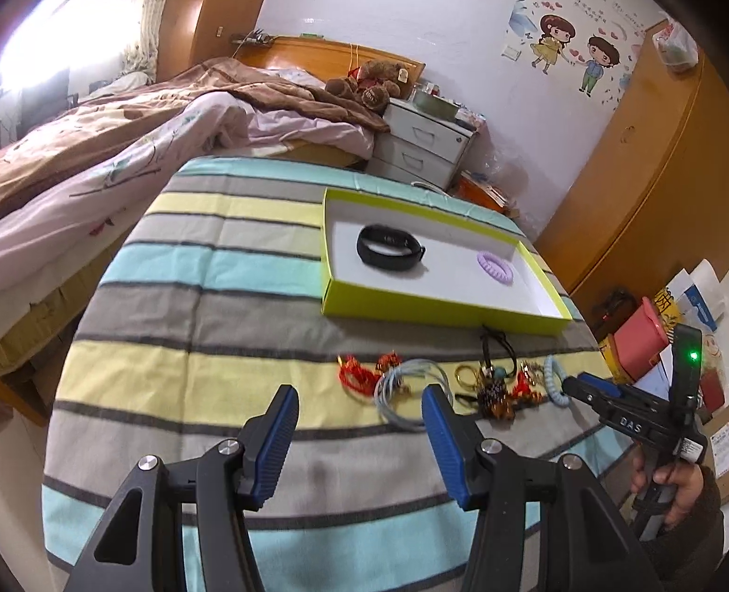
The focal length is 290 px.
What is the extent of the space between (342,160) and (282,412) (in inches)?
46.86

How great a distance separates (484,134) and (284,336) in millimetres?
1642

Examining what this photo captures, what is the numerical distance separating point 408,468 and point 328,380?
74 millimetres

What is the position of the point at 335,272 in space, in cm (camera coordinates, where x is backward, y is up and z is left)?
(-24.5, 2.1, 2.5)

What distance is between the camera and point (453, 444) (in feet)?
0.247

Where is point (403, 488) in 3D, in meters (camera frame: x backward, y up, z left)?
(-0.138, -0.110, -0.023)

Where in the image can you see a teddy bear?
(366, 85)

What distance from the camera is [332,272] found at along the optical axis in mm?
244

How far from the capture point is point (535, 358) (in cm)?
25.5

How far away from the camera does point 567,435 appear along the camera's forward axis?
0.195 m

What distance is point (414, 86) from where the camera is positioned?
1.202 meters

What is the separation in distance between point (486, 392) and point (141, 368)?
0.235 metres

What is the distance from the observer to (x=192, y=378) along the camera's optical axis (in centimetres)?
14.4

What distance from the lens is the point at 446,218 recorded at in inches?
13.32

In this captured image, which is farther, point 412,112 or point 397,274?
point 412,112

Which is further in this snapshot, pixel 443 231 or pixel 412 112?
pixel 412 112

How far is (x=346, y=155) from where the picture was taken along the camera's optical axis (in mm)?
1104

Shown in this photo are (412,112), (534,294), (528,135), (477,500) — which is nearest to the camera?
(477,500)
